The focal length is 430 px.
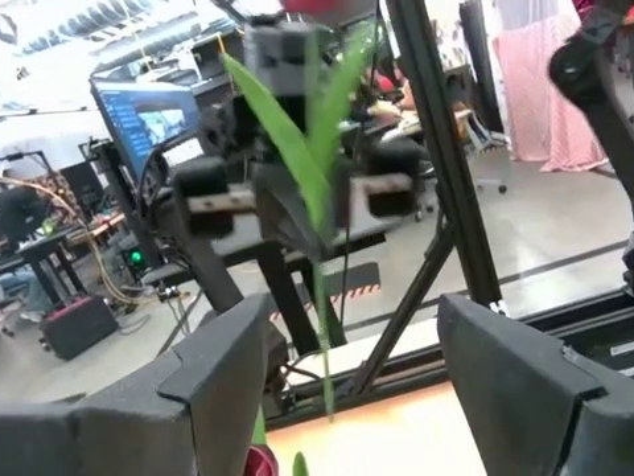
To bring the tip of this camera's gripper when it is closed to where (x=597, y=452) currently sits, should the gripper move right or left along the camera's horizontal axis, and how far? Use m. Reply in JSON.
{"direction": "right", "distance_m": 0.026}

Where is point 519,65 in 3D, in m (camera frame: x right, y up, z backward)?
(1.709, 1.452, -3.575)

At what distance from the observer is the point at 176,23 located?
4693mm

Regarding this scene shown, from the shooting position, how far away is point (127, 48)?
187.50 inches

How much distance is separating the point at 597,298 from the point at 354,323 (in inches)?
74.71

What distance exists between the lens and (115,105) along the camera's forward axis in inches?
44.24

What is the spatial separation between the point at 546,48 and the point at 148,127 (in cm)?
323.7

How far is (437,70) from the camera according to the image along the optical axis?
0.51m

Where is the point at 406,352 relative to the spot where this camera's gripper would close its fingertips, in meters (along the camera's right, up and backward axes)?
(0.137, -0.170, -0.599)

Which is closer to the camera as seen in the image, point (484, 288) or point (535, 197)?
point (484, 288)

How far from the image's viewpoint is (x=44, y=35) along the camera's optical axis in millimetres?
4005

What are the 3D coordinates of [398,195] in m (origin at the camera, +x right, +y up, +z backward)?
(0.066, 0.035, -0.349)

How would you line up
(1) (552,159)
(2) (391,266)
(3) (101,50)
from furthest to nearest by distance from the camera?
(3) (101,50) → (1) (552,159) → (2) (391,266)

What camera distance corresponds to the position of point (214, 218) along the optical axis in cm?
33.0

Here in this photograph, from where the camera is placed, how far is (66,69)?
4.69 meters

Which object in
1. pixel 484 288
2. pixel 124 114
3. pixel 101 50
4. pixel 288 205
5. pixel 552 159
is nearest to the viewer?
pixel 288 205

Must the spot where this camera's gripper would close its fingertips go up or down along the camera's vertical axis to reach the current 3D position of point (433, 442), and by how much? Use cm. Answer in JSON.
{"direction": "down", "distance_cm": 24.3}

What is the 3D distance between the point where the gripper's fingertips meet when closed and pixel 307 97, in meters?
0.22

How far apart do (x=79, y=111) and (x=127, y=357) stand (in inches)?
131.34

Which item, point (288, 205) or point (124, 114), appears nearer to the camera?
point (288, 205)

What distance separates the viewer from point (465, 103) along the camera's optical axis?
347.0 cm

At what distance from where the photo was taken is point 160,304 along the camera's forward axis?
4.04 metres

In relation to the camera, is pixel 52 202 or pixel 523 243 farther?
pixel 52 202

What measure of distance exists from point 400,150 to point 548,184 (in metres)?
3.52

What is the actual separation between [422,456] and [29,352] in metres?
4.59

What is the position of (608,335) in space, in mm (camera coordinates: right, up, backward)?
(412, -137, -593)
